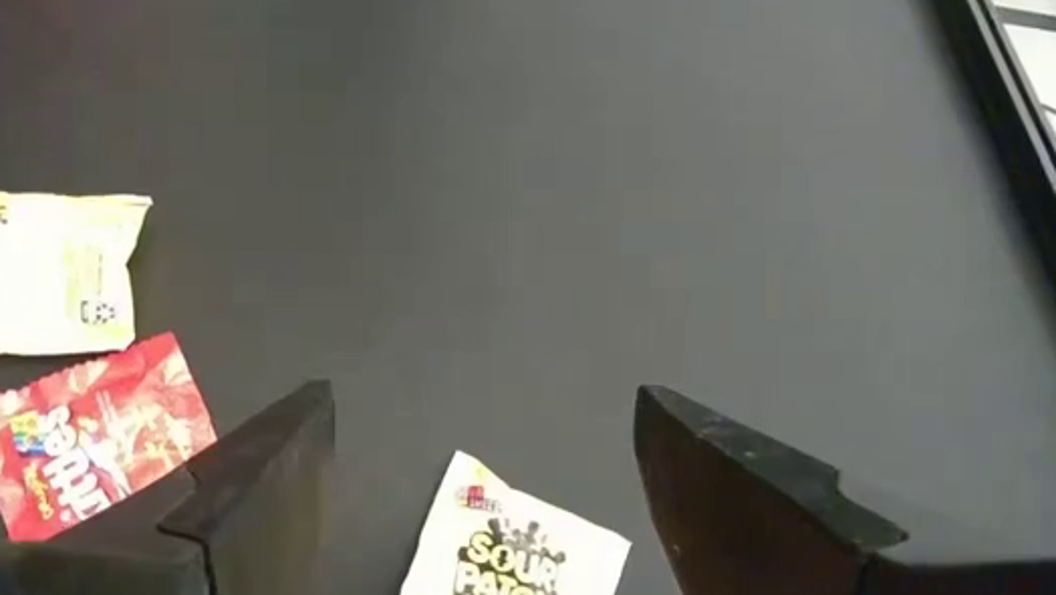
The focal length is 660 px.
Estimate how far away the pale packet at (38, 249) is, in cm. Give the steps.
Physical size ≈ 6.2 cm
Endpoints: (21, 353), (48, 193)
Apparent size = √((48 - 21)² + (353 - 193)²) = 162 px
Depth = focal length · physical size / apparent size = 660 · 6.2 / 162 = 25.3 cm
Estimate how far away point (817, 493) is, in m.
0.07
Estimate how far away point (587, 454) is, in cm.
26.5
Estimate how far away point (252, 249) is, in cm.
27.5
